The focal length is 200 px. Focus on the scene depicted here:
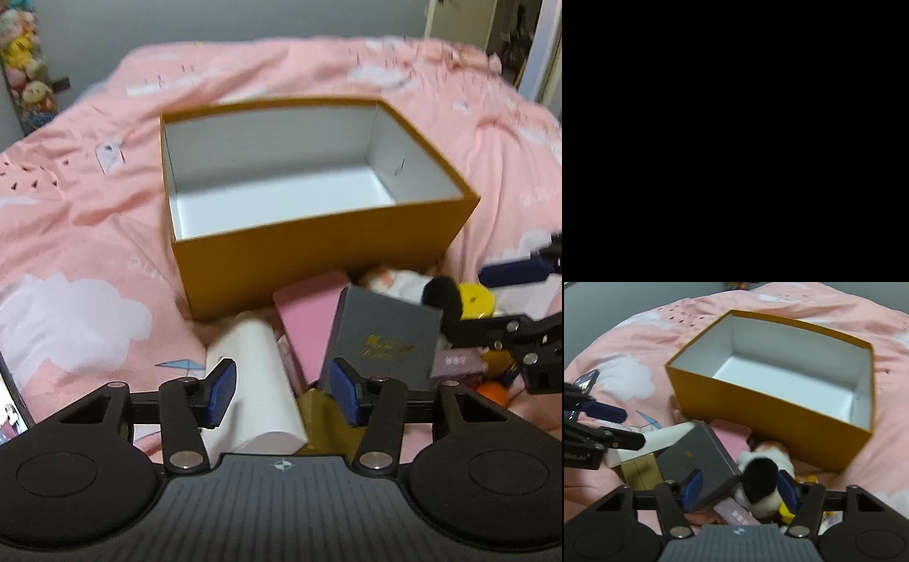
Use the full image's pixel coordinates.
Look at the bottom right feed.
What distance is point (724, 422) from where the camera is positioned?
309 mm

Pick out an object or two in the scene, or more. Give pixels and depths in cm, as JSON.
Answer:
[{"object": "black ear", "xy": [760, 478], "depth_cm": 19.6}]

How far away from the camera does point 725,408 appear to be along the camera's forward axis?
0.946ft

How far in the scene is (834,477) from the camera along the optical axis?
0.276 metres

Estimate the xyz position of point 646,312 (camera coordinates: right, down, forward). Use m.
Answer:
(-0.305, -0.373, 0.562)

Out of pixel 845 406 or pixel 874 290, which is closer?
pixel 845 406

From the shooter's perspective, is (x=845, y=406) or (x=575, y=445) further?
(x=845, y=406)

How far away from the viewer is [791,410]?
22.3 cm

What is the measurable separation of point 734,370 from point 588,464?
0.363 meters

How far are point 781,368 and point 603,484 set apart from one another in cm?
39.9

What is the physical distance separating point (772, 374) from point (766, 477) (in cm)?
27.9

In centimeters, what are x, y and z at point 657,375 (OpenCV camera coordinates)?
(-14.5, -8.6, 34.5)

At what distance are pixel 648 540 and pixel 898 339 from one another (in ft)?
2.453

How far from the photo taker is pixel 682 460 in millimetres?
215

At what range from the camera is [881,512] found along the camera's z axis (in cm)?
6.0

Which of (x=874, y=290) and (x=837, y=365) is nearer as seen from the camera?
(x=837, y=365)

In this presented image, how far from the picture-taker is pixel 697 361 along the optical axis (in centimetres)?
36.2

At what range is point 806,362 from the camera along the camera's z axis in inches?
15.86
